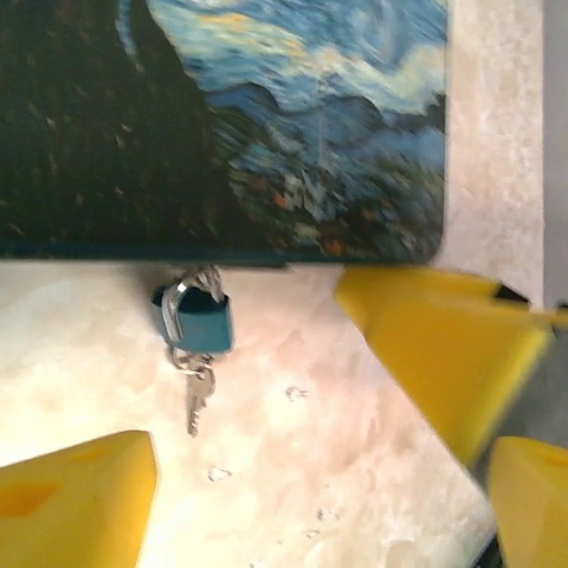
How far should the end effector advance along its axis to be level with the thin grey key @ [194, 406] (cm)? Tell me briefly.
=> Looks like 7.3 centimetres.
distance from fingertips to the small teal padlock @ [199, 315] (cm)? Tell me briefly.
=> The small teal padlock @ [199, 315] is 7.8 centimetres away.
Do we move right or left to line up with the thin grey key @ [194, 406]? Tell me briefly.
=> Pretty sure it's left.
